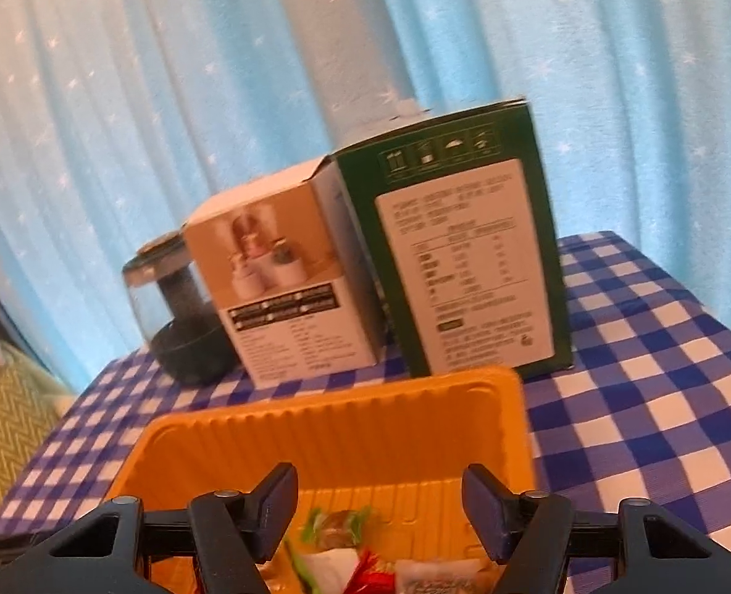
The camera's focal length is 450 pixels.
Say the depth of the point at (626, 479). 22.5 centimeters.
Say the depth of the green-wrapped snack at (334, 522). 25.3 centimeters.
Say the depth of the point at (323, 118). 55.2 centimeters.
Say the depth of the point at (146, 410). 49.5 centimeters.
